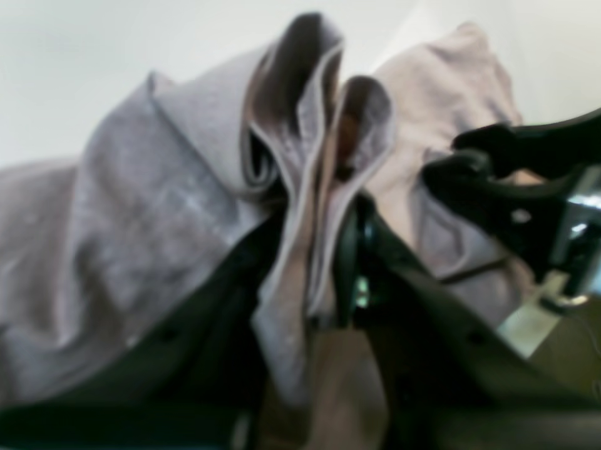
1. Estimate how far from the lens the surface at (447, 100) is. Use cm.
About 22.7 centimeters.
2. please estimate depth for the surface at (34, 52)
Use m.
The surface at (34, 52) sits about 0.152 meters away.
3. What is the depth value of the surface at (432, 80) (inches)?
About 8.9 inches from the camera.
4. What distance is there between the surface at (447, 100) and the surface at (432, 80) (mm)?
Roughly 17 millimeters.
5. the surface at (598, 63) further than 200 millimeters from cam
yes
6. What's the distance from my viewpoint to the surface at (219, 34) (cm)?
18.7 centimeters.
